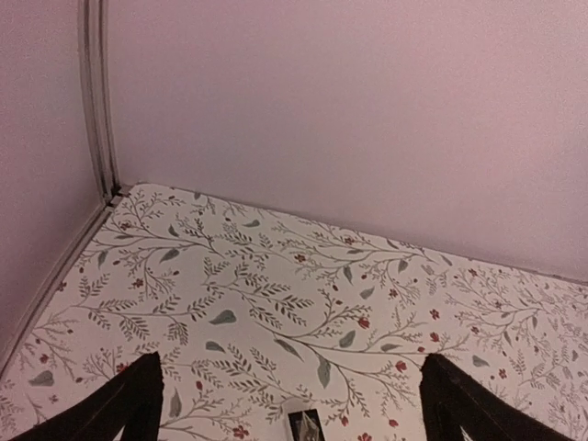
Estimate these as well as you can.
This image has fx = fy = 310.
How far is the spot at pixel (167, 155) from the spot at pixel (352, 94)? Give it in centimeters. about 29.3 cm
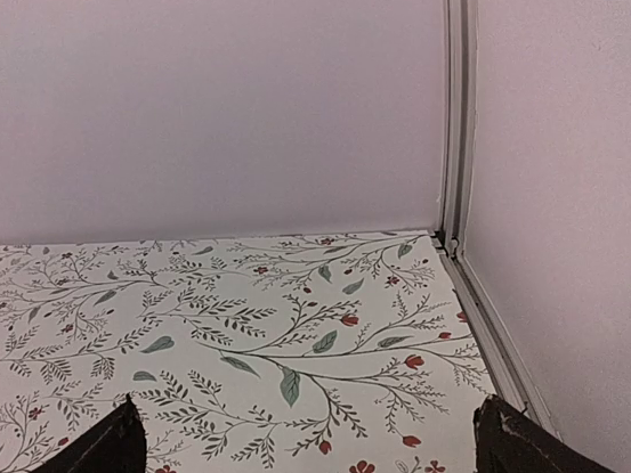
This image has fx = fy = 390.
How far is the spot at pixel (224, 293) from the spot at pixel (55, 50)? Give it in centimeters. about 39.3 cm
